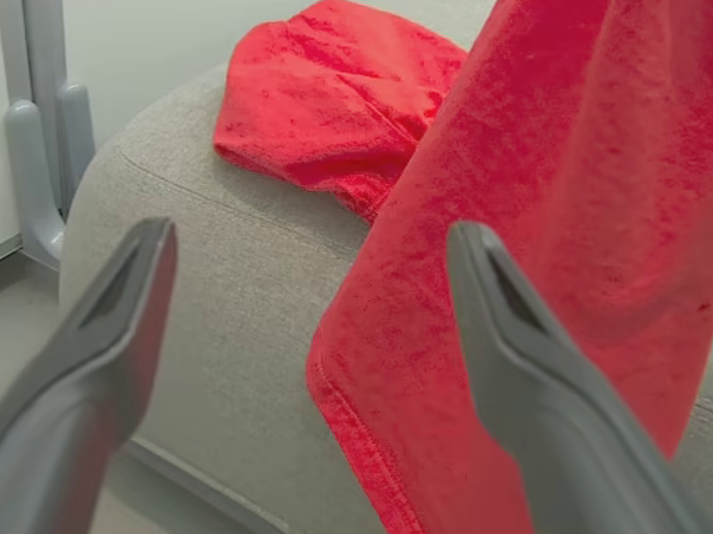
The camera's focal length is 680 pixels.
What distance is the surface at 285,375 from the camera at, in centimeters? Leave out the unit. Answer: 40.3
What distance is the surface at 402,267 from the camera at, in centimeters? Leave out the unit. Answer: 28.5
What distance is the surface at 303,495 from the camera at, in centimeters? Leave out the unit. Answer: 44.8
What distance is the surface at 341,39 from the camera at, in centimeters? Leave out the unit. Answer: 45.0
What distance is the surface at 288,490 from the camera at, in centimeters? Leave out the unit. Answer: 45.2
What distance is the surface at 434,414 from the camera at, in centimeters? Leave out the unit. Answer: 31.4
